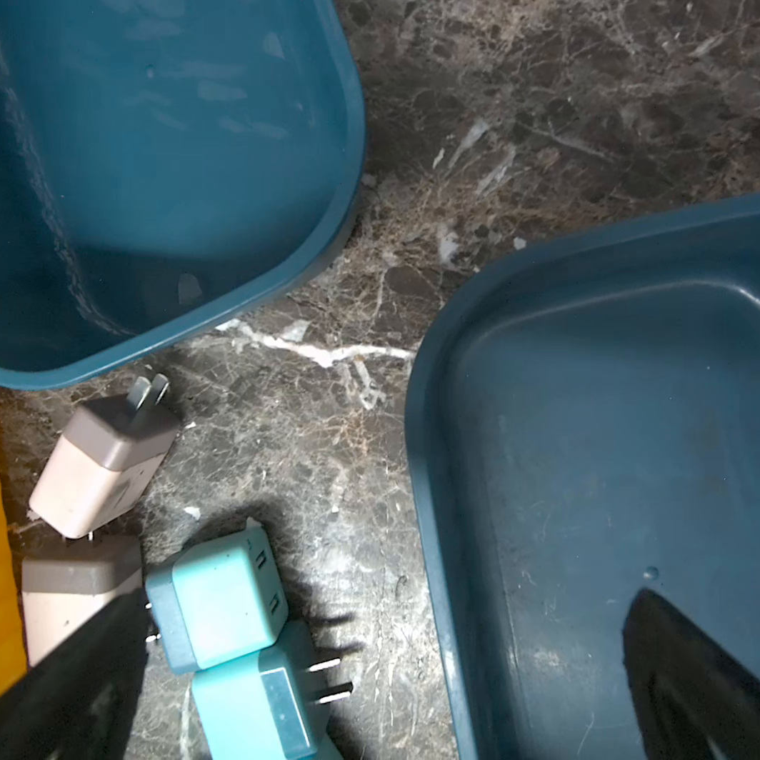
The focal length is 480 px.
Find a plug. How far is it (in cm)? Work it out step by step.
Position in the image: (263, 698)
Opposite edges: (192, 690), (351, 690)
Size in the image = 351 - 192 = 159 px
Real size ≈ 6.4 cm
Distance from the camera = focal length * real size / size in the image = 480 * 6.4 / 159 = 19.3 cm
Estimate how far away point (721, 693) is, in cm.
6.8
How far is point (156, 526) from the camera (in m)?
0.22
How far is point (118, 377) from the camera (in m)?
0.23
